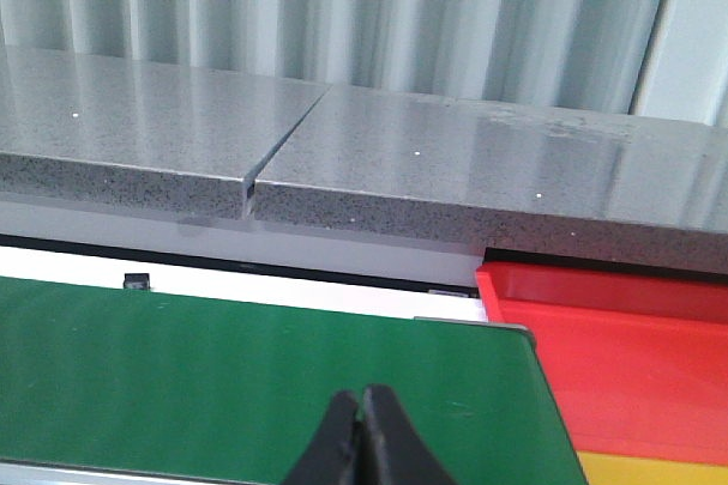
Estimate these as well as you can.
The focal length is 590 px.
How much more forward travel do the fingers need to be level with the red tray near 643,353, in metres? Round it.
0.34m.
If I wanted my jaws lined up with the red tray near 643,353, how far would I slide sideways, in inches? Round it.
Right: 9in.
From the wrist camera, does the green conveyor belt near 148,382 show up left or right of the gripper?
Left.
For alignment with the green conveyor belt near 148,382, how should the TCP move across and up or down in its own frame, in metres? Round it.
Left: 0.11m, down: 0.09m.
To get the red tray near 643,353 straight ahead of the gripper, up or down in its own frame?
Down.
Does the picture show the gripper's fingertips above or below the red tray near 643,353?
Below.
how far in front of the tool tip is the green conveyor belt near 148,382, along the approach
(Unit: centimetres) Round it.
16cm.
